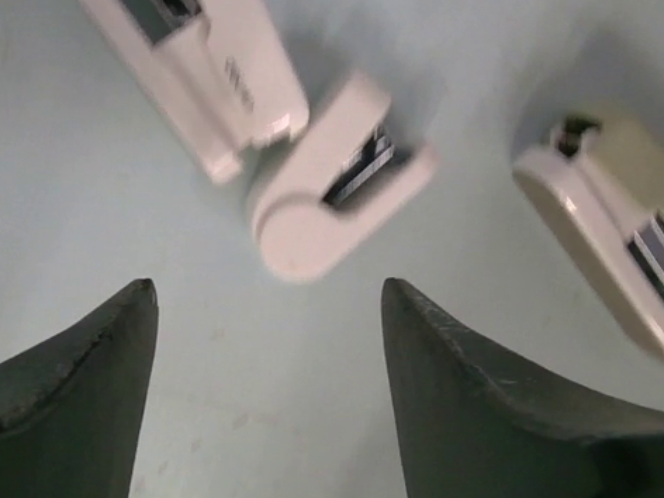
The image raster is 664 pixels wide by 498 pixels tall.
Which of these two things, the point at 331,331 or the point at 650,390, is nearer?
the point at 331,331

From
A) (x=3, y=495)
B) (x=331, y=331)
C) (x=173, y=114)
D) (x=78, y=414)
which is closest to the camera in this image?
(x=3, y=495)

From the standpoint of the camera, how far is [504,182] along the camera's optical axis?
230 millimetres

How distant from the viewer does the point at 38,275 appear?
197 mm

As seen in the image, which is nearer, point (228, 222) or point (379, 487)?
point (228, 222)

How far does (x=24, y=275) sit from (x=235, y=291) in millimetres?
72

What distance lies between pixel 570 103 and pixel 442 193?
0.189 ft

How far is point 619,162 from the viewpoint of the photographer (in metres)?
0.21

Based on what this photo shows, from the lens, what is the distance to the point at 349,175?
0.19 m

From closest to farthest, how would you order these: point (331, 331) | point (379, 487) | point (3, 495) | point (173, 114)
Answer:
point (3, 495) → point (173, 114) → point (331, 331) → point (379, 487)

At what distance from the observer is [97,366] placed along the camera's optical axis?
0.313ft

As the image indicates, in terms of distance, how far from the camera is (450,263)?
235mm

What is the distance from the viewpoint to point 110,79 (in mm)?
185

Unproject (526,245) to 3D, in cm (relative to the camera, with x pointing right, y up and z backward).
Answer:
(7.4, 0.2, -24.1)

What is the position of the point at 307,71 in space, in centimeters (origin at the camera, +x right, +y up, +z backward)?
(-0.9, 5.9, -19.9)

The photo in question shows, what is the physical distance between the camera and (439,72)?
211mm

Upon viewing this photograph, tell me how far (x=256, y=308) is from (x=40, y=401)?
0.479ft

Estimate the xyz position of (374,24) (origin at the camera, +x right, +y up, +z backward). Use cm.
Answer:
(1.4, 7.5, -20.0)

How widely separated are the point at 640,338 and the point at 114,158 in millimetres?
211

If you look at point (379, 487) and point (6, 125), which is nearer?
point (6, 125)

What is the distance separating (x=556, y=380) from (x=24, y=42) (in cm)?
17.3

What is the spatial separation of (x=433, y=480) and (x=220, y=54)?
0.394 feet

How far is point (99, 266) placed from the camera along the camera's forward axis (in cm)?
20.1
